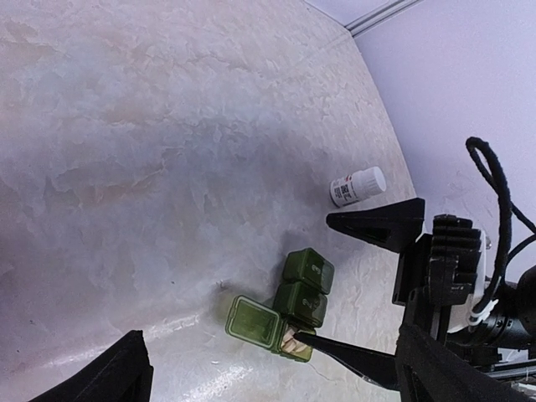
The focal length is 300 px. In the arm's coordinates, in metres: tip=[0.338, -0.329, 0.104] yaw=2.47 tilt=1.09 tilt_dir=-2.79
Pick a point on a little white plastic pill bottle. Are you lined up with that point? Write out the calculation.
Little white plastic pill bottle: at (357, 186)
Spot straight below the gripper: (159, 333)
Offset right in the image ~ 0.187 m
Offset up in the image ~ 0.144 m
Image right, in the arm's axes = (cos(yaw), sin(yaw)) = (cos(2.47), sin(2.47)) = (-0.783, 0.622)
Image up, in the arm's axes = (-sin(yaw), cos(yaw)) = (-0.622, -0.783)
Move = offset right * image right + offset up * image up = 0.187 * (-0.783, 0.622) + 0.144 * (-0.622, -0.783) = (-0.236, 0.004) m
New position = tip + move = (0.338, -0.329) + (-0.236, 0.004) = (0.102, -0.325) m
Length of the move = sqrt((-0.236)**2 + 0.004**2) = 0.236 m
Lined up (within 0.02 m)? 0.236 >= 0.02, so no
